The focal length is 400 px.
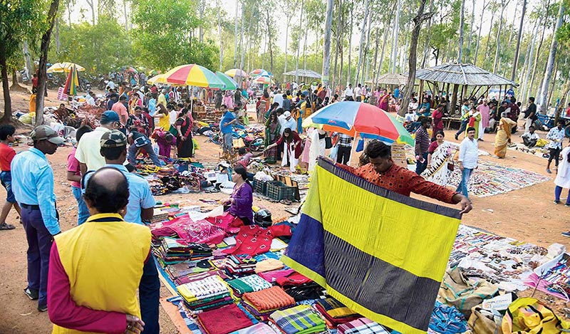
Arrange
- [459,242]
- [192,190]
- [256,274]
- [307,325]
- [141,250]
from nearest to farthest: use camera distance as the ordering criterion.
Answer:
[141,250] → [307,325] → [256,274] → [459,242] → [192,190]

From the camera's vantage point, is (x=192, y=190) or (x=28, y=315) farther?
(x=192, y=190)

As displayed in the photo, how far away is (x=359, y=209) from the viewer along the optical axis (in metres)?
4.29

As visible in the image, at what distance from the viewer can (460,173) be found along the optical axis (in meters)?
12.5

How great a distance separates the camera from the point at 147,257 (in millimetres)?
2281

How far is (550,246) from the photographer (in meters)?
6.89

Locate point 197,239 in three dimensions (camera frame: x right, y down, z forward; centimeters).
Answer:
(-132, 109, 604)

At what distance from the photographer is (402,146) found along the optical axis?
34.8ft

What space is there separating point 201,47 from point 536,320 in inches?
785

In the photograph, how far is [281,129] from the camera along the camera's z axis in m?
12.6

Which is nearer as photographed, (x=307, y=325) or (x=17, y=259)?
(x=307, y=325)

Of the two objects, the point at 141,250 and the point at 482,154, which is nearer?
the point at 141,250

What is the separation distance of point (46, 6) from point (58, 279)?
1344cm

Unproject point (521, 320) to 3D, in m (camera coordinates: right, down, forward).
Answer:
(2.50, 1.61, 4.25)

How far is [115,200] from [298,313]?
2.82 metres

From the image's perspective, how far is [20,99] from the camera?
1892cm

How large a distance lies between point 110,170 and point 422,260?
9.64ft

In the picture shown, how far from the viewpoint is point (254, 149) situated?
1376 centimetres

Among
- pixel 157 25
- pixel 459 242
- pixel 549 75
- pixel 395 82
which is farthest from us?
pixel 395 82

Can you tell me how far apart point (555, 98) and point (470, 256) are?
7344 centimetres

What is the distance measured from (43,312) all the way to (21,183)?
1.41 meters

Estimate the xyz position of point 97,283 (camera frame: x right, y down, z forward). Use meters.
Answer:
(-0.95, 0.59, 2.04)

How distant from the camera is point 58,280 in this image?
1.98 meters
